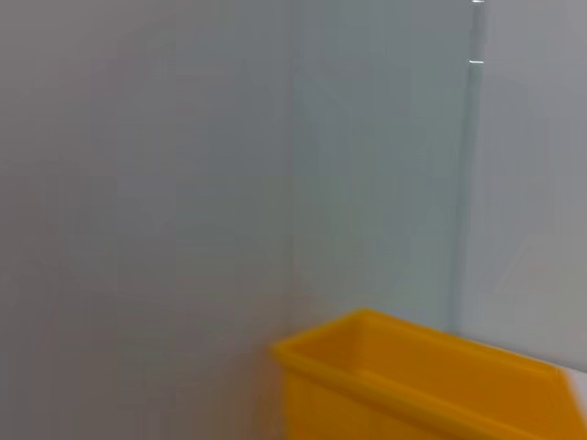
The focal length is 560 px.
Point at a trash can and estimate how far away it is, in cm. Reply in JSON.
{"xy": [422, 385], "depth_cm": 51.1}
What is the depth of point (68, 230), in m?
0.32
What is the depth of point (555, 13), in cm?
71.1
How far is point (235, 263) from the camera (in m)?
0.44
